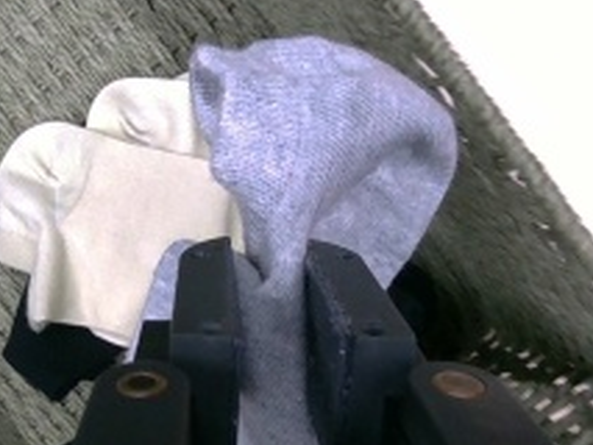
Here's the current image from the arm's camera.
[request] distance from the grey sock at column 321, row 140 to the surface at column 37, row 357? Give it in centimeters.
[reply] 19.8cm
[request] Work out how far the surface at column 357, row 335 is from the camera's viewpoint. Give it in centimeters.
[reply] 7.4cm
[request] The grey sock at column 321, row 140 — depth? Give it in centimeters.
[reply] 9.0cm
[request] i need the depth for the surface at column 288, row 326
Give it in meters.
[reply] 0.089m
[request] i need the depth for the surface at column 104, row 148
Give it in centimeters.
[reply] 24.5cm
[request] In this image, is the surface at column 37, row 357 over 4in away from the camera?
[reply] yep
